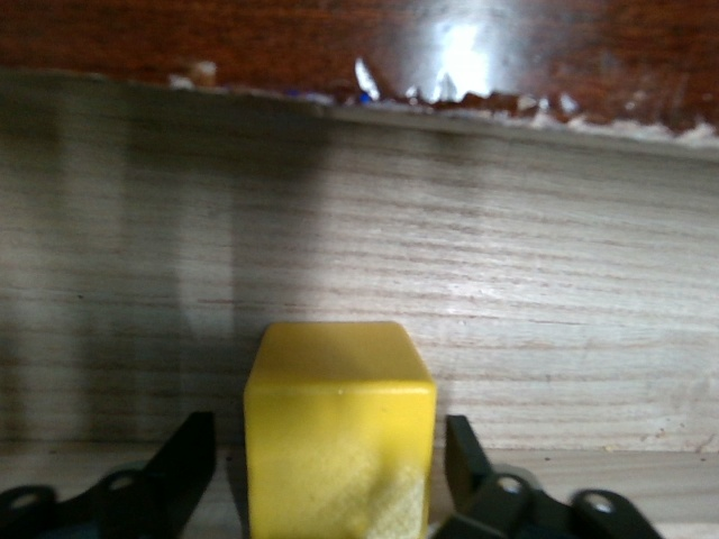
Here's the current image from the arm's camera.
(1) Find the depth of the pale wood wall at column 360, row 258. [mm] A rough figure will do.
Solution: approximately 151 millimetres
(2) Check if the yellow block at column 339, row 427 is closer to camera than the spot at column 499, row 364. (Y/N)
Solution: Y
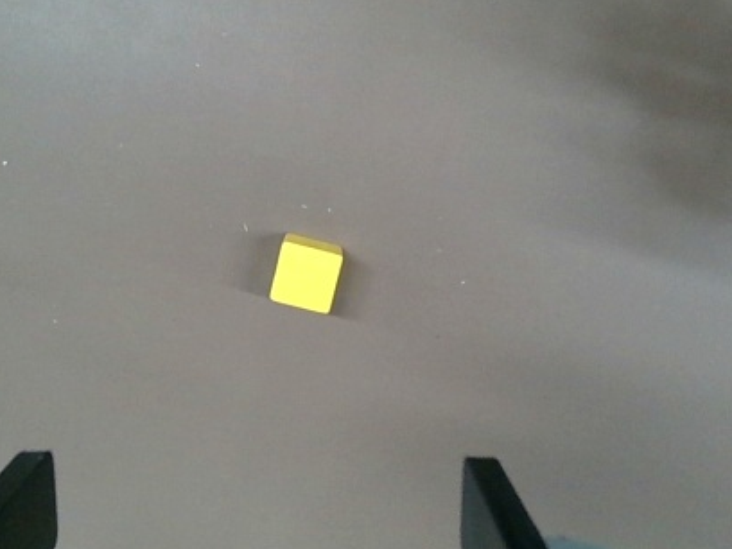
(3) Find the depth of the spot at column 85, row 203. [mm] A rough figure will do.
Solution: approximately 584 millimetres
